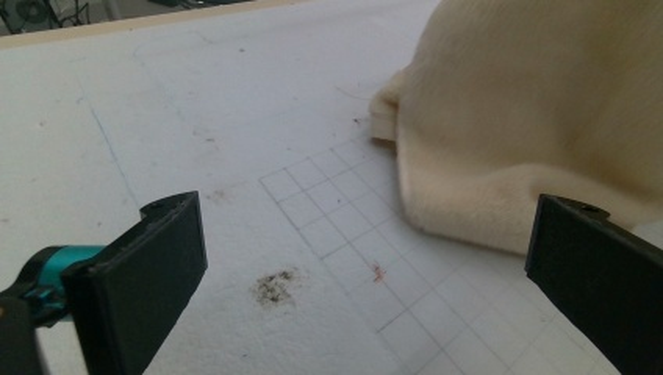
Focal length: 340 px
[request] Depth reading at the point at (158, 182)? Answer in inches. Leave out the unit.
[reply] 8.4
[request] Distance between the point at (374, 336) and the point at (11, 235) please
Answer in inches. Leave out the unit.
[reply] 7.8
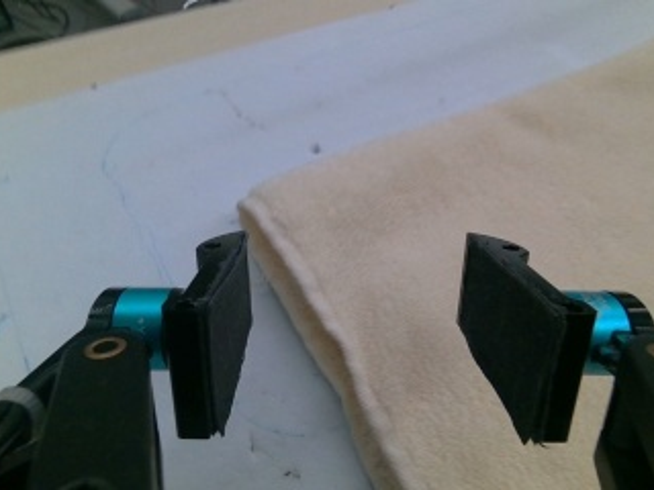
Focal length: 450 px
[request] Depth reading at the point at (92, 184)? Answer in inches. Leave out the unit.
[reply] 7.6
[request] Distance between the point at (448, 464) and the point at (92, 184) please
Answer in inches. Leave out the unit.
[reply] 7.1
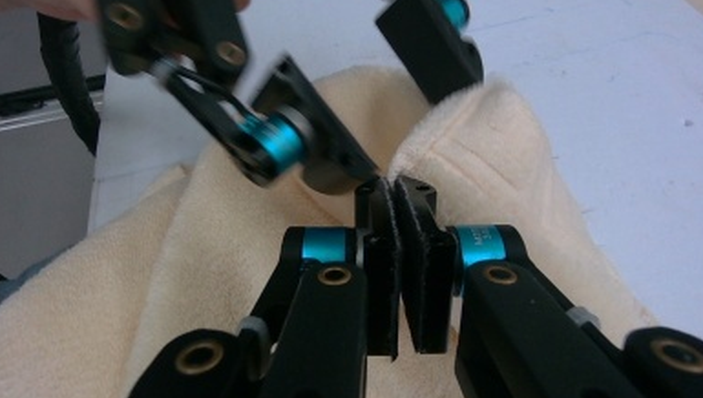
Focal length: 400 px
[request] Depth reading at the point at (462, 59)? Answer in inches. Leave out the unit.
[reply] 5.4
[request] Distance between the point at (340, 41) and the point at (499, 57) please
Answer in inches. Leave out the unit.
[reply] 5.2
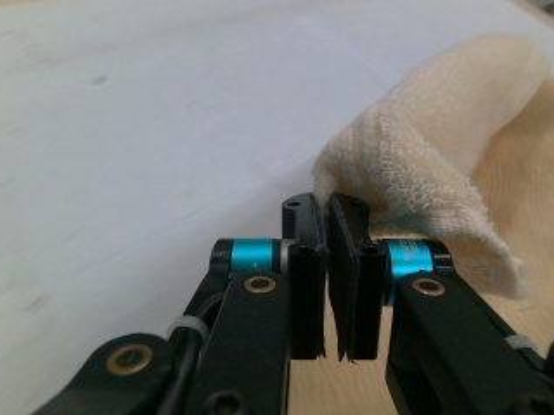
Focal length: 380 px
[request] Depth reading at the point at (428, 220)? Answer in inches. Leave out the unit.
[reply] 4.2
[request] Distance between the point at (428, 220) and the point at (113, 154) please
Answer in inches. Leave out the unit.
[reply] 6.6
